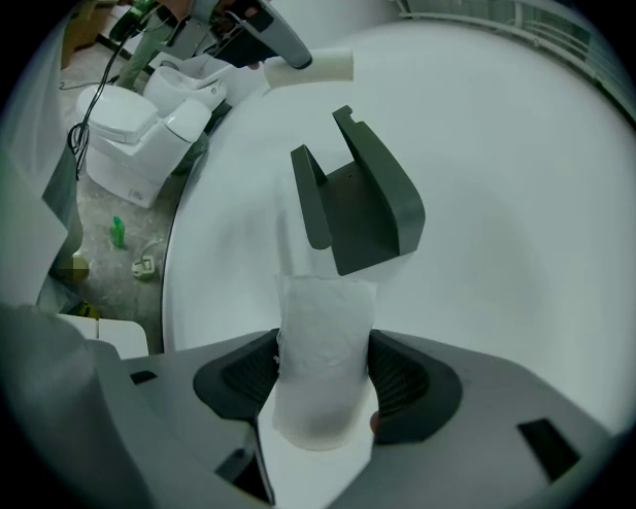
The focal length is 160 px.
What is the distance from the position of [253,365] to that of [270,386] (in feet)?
0.117

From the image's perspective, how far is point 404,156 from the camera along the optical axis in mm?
191

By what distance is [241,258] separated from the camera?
1.034ft

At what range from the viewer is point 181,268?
51.2 centimetres

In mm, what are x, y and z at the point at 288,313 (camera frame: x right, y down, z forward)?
(-19, 38, 95)

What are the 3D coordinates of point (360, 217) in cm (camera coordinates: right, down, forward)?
(5.7, -5.0, 20.4)

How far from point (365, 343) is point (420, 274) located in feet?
0.359

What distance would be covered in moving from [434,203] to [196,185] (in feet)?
3.367

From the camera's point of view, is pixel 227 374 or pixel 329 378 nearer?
pixel 227 374

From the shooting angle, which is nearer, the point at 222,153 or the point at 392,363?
the point at 392,363

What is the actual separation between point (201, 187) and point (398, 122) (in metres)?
0.838

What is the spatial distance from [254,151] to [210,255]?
346mm

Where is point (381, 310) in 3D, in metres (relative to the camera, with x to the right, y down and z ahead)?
(0.074, 0.066, 0.169)

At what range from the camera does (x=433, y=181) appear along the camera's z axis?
16.5 cm

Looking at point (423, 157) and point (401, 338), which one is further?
point (423, 157)

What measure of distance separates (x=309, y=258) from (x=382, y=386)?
0.598 feet

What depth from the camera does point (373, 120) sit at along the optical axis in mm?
233

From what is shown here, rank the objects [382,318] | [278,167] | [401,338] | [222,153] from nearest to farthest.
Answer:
1. [401,338]
2. [382,318]
3. [278,167]
4. [222,153]

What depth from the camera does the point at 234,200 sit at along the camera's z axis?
0.394 m

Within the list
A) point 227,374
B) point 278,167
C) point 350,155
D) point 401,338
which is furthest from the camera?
point 278,167

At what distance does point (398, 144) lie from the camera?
199 mm

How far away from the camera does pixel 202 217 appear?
498 millimetres

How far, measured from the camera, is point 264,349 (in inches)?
3.30
